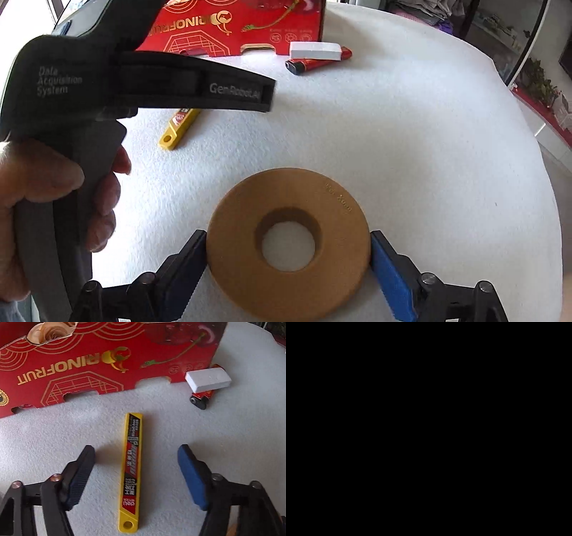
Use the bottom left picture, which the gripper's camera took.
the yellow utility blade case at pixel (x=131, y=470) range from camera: 10.8 cm
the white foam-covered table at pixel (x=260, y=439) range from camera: 12.4 cm
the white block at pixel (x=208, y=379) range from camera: 14.2 cm
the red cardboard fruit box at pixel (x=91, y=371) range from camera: 12.4 cm
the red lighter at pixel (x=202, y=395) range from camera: 14.2 cm
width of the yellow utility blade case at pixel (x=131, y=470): 1.4 cm
